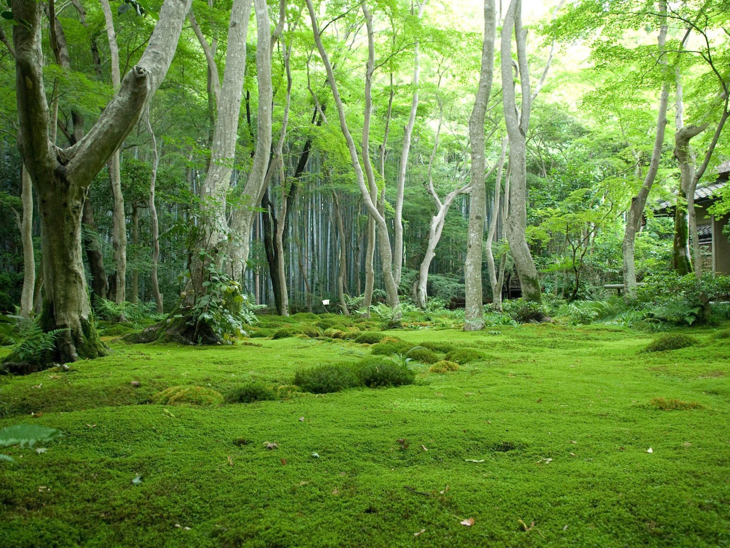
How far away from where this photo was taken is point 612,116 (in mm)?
14204

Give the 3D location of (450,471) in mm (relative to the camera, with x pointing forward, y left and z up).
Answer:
(1948, -349, -804)

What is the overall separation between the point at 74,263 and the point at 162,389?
1340 mm

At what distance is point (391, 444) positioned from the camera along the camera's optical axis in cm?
224

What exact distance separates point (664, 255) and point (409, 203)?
9095mm

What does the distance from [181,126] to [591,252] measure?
45.9 ft

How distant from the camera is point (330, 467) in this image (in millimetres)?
1977

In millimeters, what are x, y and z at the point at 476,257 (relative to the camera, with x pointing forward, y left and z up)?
(8207, -1912, 280)

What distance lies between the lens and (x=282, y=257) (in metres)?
11.6

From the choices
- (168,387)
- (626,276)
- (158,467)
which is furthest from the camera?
(626,276)

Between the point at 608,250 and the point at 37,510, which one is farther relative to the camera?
the point at 608,250

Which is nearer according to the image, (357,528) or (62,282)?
(357,528)

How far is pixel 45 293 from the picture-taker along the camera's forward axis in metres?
3.62

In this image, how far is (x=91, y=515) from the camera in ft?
5.10

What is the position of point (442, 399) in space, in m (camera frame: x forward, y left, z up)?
(3.12, -0.51, -0.82)

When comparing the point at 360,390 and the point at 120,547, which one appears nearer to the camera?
the point at 120,547

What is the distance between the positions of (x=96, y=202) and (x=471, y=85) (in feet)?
38.2

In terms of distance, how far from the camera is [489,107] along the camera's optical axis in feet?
52.7

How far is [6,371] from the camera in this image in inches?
107

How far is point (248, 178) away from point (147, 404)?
4924mm

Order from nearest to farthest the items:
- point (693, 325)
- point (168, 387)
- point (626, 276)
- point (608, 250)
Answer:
point (168, 387)
point (693, 325)
point (626, 276)
point (608, 250)

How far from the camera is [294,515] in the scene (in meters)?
1.59

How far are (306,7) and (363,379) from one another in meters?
9.44
